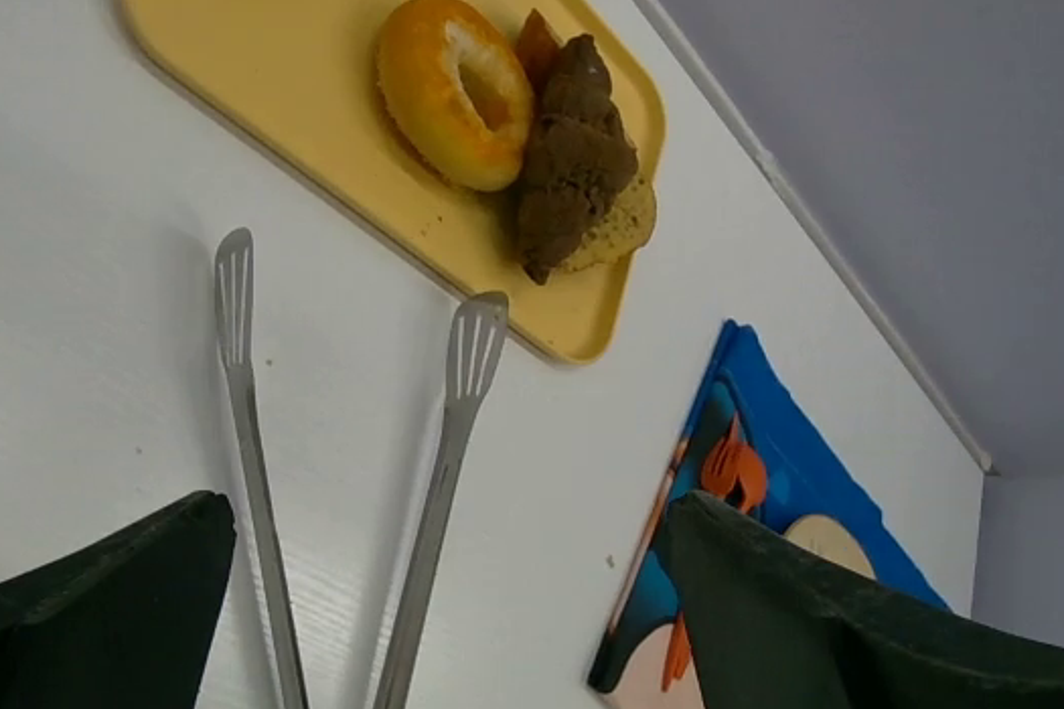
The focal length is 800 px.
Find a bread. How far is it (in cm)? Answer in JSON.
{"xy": [454, 86], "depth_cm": 37.3}
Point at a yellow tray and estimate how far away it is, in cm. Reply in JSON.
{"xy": [268, 45], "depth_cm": 35.5}
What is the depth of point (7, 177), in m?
0.284
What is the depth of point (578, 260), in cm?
44.0
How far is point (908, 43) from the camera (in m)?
0.542
